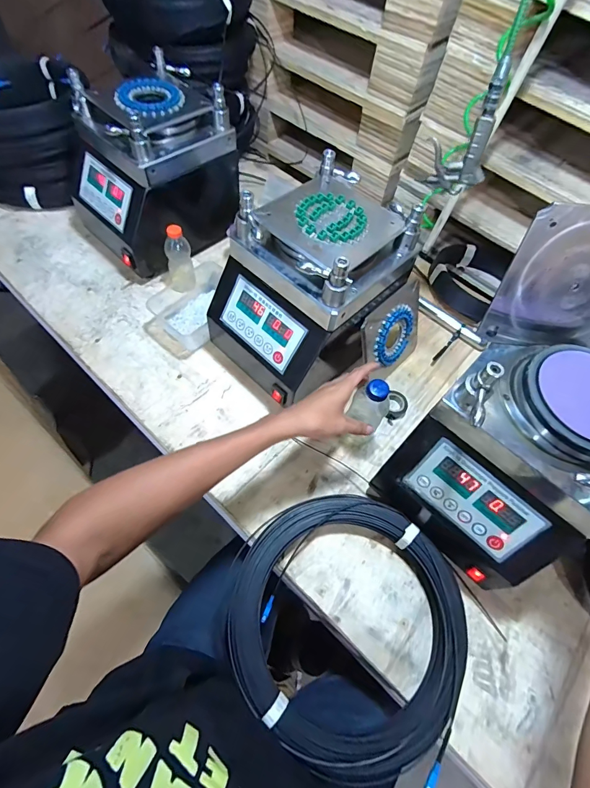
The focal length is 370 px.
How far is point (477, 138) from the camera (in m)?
0.54
